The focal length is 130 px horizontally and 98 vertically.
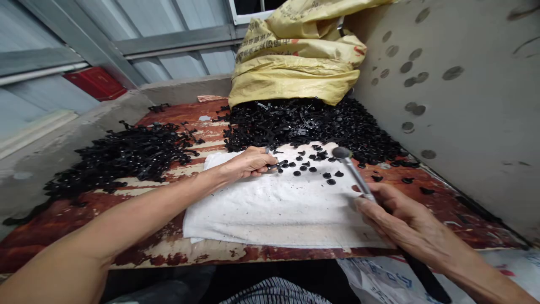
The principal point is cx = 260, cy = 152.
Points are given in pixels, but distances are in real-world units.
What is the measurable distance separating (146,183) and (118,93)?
0.645 meters

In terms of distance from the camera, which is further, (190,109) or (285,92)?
(190,109)

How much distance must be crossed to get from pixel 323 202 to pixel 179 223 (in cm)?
28.6

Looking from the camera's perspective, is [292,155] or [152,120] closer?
[292,155]

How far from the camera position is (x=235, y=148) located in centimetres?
37.3

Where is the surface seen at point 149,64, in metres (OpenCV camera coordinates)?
(-0.561, -0.591, 0.661)

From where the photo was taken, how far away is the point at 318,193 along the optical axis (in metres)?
0.255

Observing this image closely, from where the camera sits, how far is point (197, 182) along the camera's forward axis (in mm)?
192

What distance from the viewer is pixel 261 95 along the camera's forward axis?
0.412m

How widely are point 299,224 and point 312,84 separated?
447 millimetres

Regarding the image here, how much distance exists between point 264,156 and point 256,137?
15.6 cm

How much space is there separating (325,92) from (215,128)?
0.395 metres

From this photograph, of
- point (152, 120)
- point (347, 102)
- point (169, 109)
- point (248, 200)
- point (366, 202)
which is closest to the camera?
point (366, 202)

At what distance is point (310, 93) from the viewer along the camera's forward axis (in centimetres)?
36.6

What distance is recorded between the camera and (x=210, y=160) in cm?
35.5

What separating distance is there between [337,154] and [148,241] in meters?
0.394

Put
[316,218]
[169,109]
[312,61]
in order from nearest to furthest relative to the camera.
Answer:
[316,218], [312,61], [169,109]

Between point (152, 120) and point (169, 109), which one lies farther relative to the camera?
point (169, 109)

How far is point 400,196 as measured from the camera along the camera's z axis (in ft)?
0.536

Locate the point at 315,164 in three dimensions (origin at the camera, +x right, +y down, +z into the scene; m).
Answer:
(0.126, 0.035, 0.305)

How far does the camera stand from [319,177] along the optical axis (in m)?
0.281

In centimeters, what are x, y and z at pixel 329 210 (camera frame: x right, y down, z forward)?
(12.1, 13.3, 22.9)

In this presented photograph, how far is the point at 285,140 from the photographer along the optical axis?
1.166 ft
